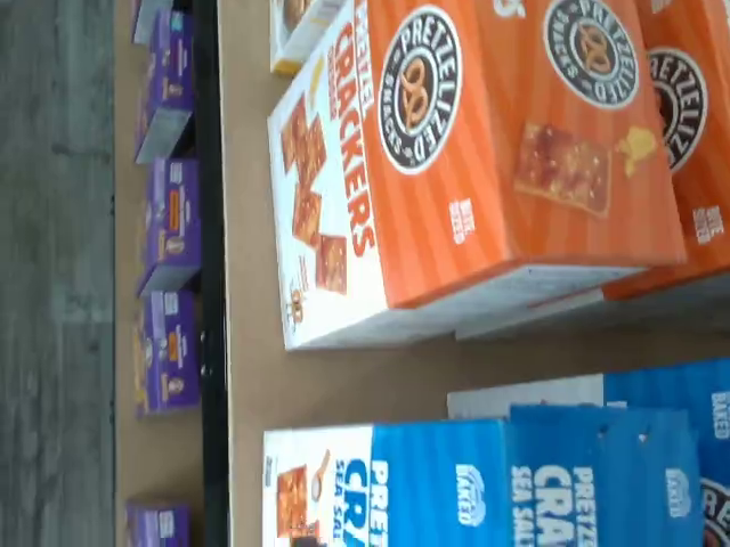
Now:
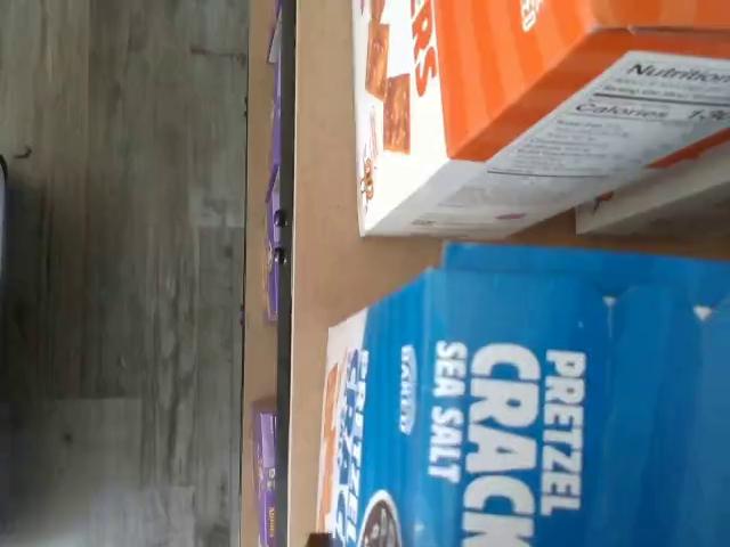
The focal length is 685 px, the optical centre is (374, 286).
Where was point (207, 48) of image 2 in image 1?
[69, 147]
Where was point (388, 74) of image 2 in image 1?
[320, 230]
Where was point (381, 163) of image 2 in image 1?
[313, 296]
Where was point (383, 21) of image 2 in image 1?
[314, 189]
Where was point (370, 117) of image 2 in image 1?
[299, 258]
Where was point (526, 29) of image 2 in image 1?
[458, 242]
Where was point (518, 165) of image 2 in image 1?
[436, 310]
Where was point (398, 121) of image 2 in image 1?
[333, 269]
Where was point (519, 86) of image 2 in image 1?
[453, 276]
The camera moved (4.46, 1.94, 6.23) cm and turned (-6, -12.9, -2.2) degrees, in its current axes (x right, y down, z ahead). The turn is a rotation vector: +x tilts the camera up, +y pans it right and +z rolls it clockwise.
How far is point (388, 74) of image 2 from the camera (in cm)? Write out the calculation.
Same point in image 1: (320, 230)
Lens distortion: small
Corrected for the turn = (320, 230) rotated by (6, 12.9, 2.2) degrees = (479, 157)
Parallax in x = 479 − 388 = 91 px
Pixels from centre = 479 − 374 = 105 px
Depth = (focal length × move right − pixels from centre × move ahead) / parallax = (685 × 4.46 − 105 × 6.23) / 91 = (3055.1 − 654.15) / 91 = 2400.95 / 91 = 26.4 cm
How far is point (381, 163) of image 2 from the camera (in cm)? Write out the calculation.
Same point in image 1: (313, 296)
Lens distortion: small
Corrected for the turn = (313, 296) rotated by (6, 12.9, 2.2) degrees = (469, 224)
Parallax in x = 469 − 381 = 88 px
Pixels from centre = 469 − 374 = 95 px
Depth = (focal length × move right − pixels from centre × move ahead) / parallax = (685 × 4.46 − 95 × 6.23) / 88 = (3055.1 − 591.85) / 88 = 2463.25 / 88 = 28.0 cm
